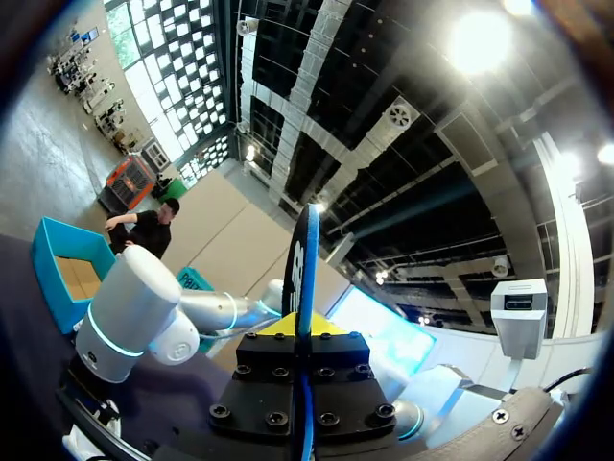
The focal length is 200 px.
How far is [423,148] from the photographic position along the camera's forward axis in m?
2.945

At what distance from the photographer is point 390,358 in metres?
1.490

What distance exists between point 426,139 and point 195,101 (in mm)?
5812

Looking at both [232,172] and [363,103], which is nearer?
[363,103]

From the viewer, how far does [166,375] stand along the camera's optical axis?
0.459 metres

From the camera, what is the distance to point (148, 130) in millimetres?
2745

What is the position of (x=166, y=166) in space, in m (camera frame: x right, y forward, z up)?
(-2.495, 2.872, 1.235)

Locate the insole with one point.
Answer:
[305,260]

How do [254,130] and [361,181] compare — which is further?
[254,130]

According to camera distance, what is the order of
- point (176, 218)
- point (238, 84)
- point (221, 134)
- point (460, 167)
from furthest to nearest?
point (221, 134) > point (238, 84) > point (460, 167) > point (176, 218)

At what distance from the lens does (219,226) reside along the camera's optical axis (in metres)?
2.318

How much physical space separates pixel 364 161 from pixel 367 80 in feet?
5.616

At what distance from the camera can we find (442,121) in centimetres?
218.7

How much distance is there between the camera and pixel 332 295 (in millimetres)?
2146

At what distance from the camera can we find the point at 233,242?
228.7cm

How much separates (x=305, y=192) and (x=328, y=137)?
255.0 centimetres

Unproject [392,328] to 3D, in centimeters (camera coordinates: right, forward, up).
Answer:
(81.6, 162.6, -87.1)

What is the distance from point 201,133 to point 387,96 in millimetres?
5448
